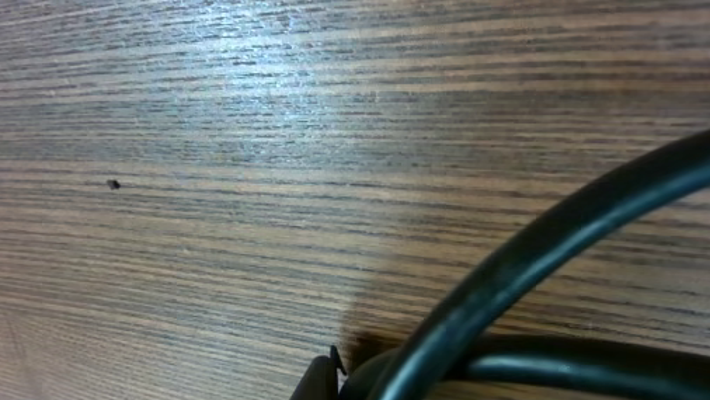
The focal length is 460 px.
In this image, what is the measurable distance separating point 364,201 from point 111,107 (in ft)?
0.203

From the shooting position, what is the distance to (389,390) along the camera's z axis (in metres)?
0.062

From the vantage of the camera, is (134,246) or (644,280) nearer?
(644,280)

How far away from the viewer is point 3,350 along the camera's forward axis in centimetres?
15.1

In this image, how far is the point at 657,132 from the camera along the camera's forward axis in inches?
2.58

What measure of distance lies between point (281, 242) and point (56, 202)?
0.220ft

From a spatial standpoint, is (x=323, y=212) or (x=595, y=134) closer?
(x=595, y=134)

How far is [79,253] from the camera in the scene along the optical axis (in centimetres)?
12.1

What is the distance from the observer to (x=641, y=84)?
2.55 inches

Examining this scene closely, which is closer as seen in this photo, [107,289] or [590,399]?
[590,399]

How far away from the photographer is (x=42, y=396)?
0.494ft

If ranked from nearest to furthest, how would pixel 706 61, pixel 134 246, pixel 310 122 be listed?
pixel 706 61
pixel 310 122
pixel 134 246

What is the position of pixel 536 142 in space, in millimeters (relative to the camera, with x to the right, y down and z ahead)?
(29, -9, 72)

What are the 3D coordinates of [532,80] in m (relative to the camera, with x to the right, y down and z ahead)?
(0.027, -0.018, 0.070)

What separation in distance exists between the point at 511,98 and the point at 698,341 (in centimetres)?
4.9

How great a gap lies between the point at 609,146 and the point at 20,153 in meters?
0.135

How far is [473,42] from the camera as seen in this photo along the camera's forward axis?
0.071 m

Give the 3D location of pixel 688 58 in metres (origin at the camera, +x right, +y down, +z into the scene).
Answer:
(0.045, -0.019, 0.062)

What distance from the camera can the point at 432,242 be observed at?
3.28 inches

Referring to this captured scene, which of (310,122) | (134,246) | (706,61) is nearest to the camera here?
(706,61)

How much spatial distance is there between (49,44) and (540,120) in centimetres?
10.5

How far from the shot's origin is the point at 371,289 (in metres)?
0.091

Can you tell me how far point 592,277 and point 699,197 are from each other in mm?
19
